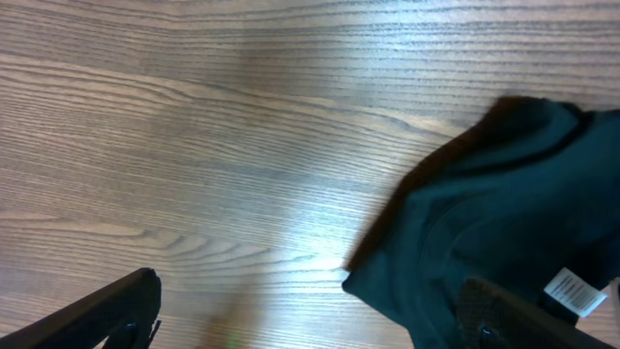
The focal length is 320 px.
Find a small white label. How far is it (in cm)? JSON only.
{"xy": [569, 290], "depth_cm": 25.6}
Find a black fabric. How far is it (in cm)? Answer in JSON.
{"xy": [511, 218], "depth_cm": 28.1}
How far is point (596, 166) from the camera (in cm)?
25.5
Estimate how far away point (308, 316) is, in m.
0.375
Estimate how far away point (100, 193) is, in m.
0.321
